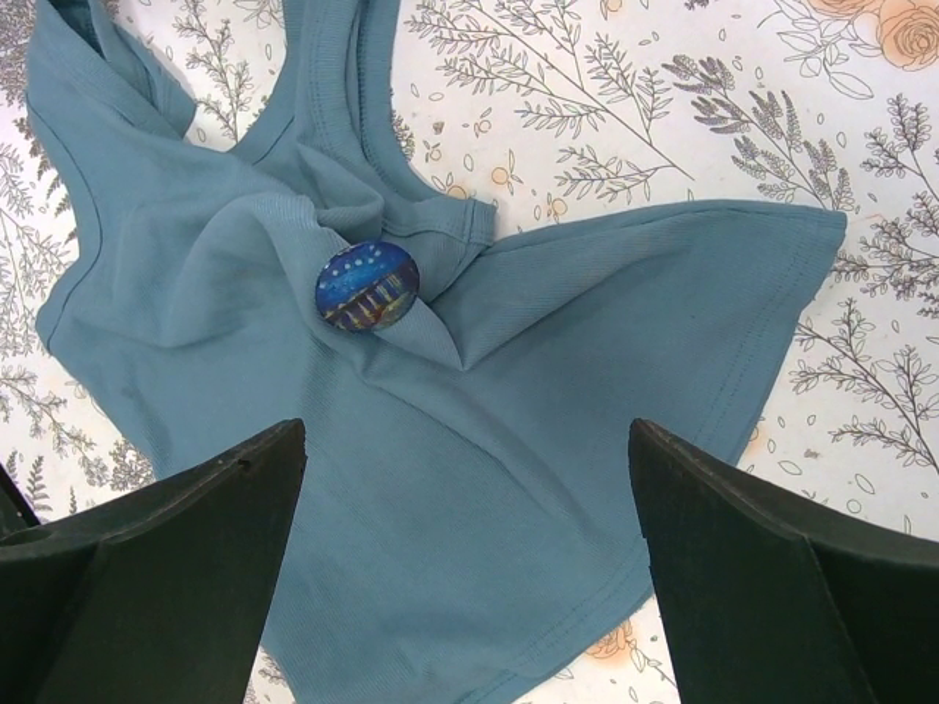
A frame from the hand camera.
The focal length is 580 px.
(1) In this image, is the brooch narrower than 8 centimeters?
Solution: yep
(2) What is the depth value of the brooch?
Solution: 23.4 centimeters
(3) Depth estimate for the garment, please.
Solution: 28.2 centimeters
